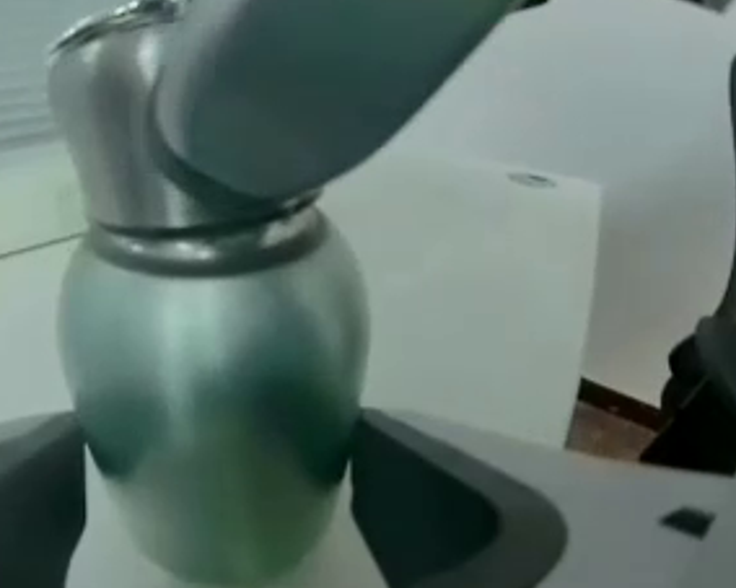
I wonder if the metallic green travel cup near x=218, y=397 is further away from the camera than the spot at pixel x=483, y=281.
No.
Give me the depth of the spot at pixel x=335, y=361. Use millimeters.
Roughly 67 mm.
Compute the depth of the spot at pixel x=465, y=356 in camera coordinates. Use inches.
Roughly 8.4 in.
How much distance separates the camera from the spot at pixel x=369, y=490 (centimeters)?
Roughly 8.6 cm.
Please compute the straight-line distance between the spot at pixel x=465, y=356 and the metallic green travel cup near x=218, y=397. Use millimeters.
Roughly 175 mm.
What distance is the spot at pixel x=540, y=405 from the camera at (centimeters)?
Roughly 18.9 cm.
